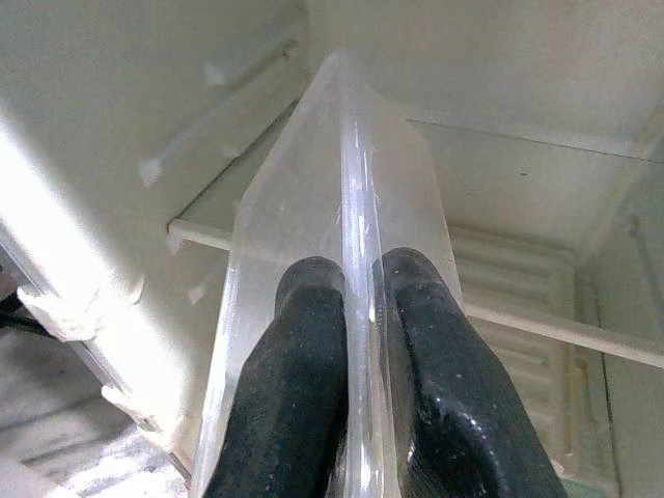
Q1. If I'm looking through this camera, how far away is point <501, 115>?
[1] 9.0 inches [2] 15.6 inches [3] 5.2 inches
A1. [2]

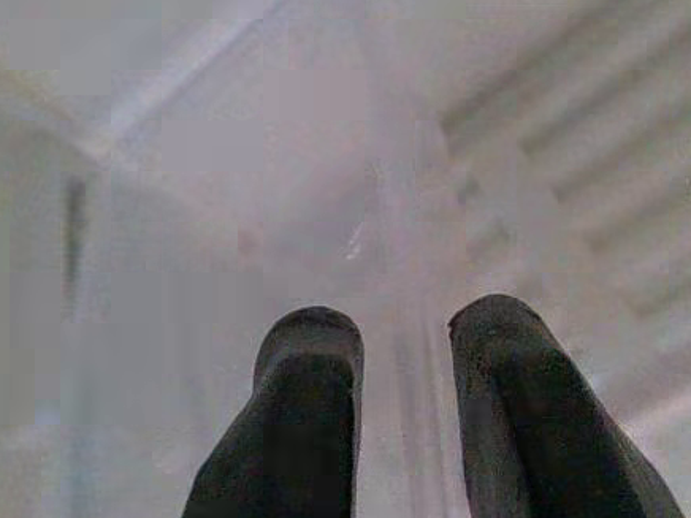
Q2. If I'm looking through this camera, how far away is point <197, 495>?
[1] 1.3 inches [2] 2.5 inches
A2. [2]

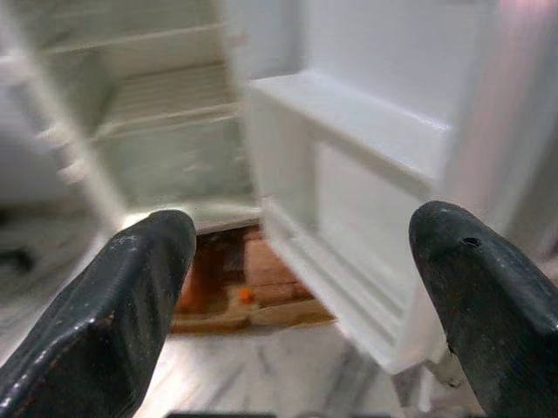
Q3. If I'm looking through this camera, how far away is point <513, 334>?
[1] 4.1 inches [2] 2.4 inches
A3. [2]

